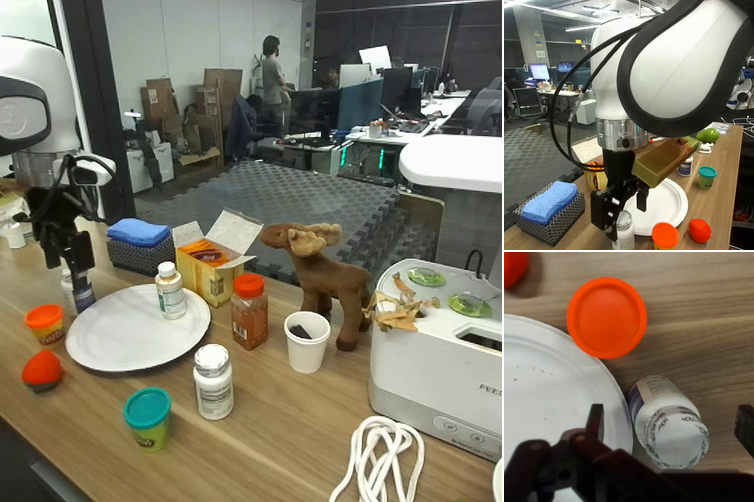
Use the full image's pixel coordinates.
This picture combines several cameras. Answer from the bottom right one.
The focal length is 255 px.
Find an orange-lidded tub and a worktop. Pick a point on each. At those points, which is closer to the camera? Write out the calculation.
Orange-lidded tub: at (606, 318), depth: about 16.4 cm
Worktop: at (746, 328), depth: about 22.6 cm
Comparison: 16.4 < 22.6
Closer: orange-lidded tub
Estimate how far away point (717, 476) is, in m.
0.094
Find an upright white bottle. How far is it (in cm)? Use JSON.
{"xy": [670, 422], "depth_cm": 15.1}
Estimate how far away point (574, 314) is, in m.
0.160
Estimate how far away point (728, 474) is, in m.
0.096
